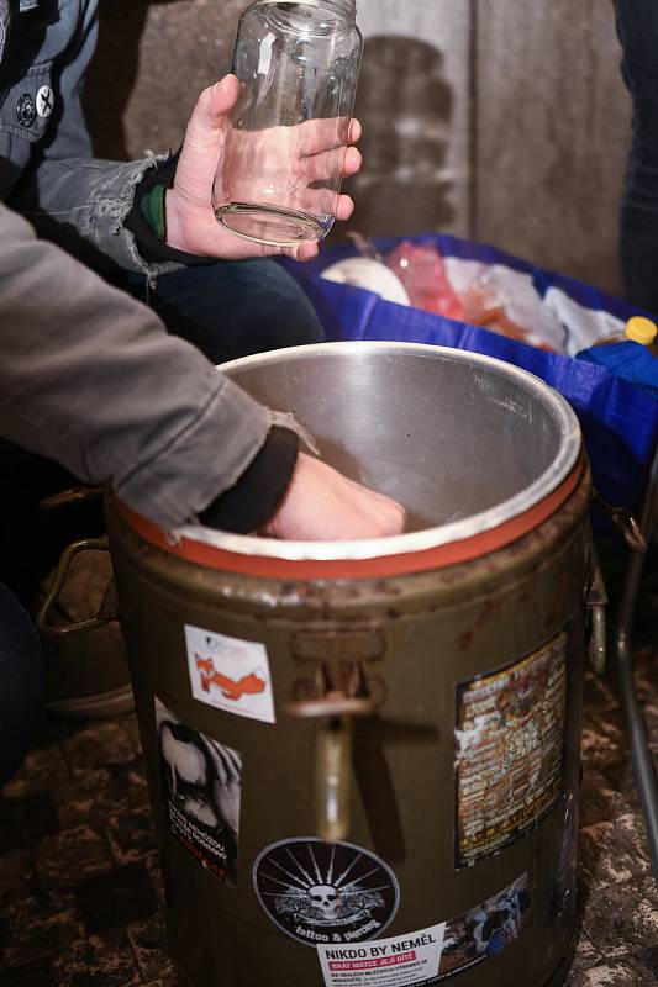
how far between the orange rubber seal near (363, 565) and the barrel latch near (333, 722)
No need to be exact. Approximately 11 cm.
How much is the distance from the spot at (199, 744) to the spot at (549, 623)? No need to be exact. Approximately 28 cm.
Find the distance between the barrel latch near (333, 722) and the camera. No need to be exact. Approximately 106 cm.
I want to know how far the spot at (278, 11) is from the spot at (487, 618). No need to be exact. Approximately 68 cm.
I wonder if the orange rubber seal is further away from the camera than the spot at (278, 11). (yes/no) No.
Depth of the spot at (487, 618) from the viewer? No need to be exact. Approximately 110 cm.
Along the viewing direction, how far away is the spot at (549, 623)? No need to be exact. Approximately 114 cm.
